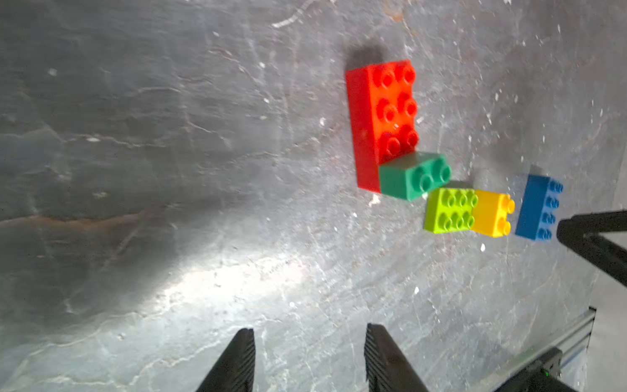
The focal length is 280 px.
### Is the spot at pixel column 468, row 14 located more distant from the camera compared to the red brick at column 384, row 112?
Yep

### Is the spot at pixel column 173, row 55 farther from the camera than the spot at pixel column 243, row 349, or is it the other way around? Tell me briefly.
The spot at pixel column 173, row 55, I'd say.

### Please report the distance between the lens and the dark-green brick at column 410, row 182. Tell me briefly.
It's 5.5 inches away.

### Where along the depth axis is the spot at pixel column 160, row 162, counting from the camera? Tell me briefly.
I'd estimate 4.4 inches.

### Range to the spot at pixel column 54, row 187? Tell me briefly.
It's about 3.8 inches away.

